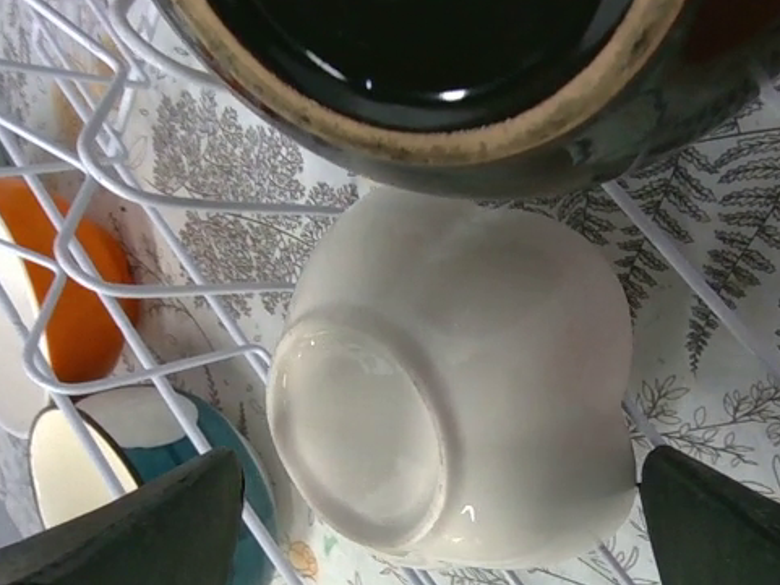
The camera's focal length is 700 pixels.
Q: Suppose the patterned bowl seen at (589,68) gets flicked horizontally so it leaves the picture as soon as possible. Does it go left or right?
A: right
Q: To centre the patterned bowl seen at (589,68) in a zoomed-in view, which direction should the view window pan, right or left?
A: right
